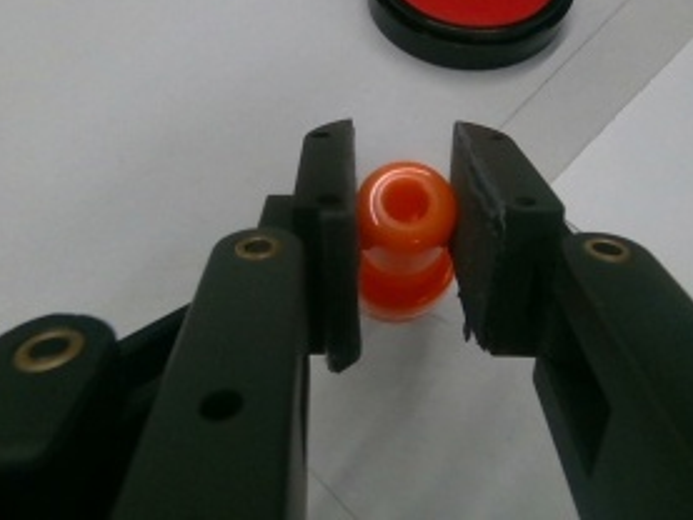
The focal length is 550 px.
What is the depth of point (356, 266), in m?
0.086
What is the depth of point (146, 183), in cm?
15.3
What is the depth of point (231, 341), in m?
0.060
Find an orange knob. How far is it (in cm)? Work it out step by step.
Pixel: (406, 206)
Edges: (406, 163), (406, 318)
Apparent size = 318 - 163 = 155 px
Physical size ≈ 3.2 cm
Distance from the camera = focal length · physical size / apparent size = 550 · 3.2 / 155 = 11.4 cm
